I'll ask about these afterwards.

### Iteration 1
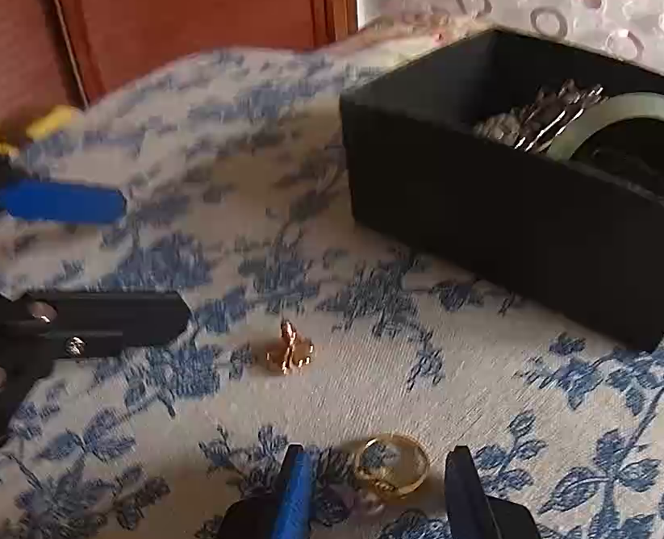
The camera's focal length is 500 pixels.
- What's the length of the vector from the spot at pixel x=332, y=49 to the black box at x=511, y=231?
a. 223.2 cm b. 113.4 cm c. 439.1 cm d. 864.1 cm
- b
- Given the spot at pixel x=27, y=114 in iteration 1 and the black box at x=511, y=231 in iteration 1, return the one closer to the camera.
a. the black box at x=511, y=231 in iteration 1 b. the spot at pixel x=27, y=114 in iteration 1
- a

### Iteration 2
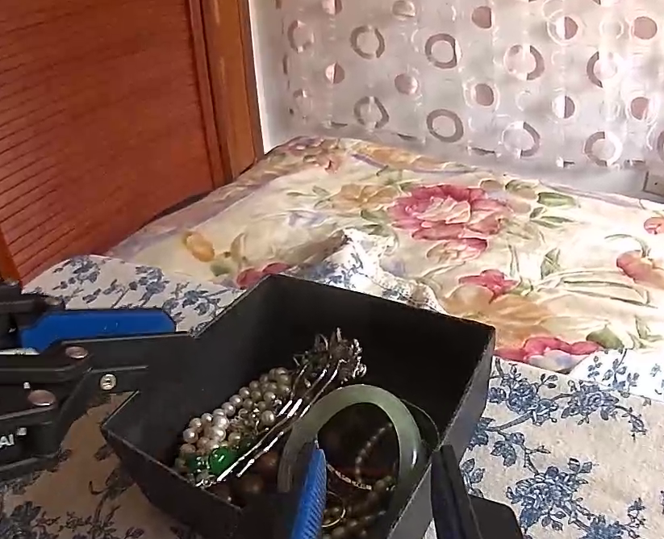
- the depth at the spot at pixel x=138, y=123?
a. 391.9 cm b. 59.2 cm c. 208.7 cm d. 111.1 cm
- d
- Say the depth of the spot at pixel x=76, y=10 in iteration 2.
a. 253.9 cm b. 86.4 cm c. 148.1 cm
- b
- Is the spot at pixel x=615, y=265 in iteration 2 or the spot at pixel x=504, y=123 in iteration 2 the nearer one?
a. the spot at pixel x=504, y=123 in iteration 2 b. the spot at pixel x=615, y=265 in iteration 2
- b
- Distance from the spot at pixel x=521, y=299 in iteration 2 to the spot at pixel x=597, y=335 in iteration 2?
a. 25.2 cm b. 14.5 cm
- b
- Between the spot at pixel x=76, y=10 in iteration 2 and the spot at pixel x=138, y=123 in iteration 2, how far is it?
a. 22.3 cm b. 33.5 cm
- b
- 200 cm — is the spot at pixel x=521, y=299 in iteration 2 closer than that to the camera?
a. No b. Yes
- b
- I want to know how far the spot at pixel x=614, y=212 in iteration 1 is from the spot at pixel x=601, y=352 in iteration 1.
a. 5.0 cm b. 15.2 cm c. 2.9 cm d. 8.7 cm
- a
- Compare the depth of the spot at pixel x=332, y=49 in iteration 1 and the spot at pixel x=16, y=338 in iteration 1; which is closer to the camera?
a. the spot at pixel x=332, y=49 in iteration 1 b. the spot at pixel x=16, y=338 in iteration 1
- b
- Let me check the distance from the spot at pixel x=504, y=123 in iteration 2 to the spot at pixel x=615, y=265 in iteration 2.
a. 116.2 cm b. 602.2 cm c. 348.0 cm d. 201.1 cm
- a
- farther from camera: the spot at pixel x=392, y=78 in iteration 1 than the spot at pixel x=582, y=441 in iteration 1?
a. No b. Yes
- b
